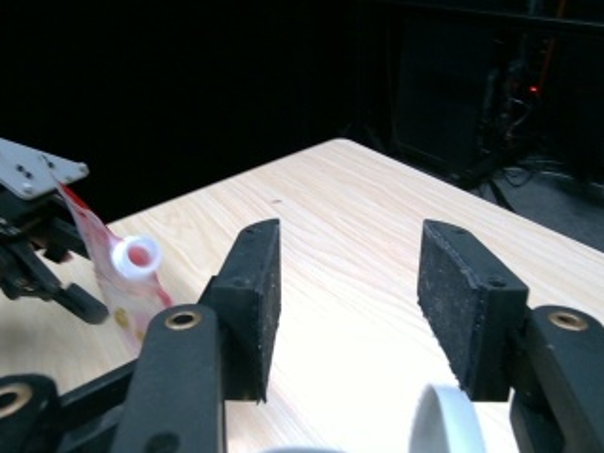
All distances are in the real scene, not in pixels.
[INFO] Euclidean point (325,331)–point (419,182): 0.31 m
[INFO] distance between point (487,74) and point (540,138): 0.62 m
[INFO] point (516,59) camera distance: 1.64 m
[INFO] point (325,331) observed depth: 0.39 m
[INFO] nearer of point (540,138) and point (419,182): point (419,182)
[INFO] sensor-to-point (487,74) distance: 1.40 m
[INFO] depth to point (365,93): 1.51 m
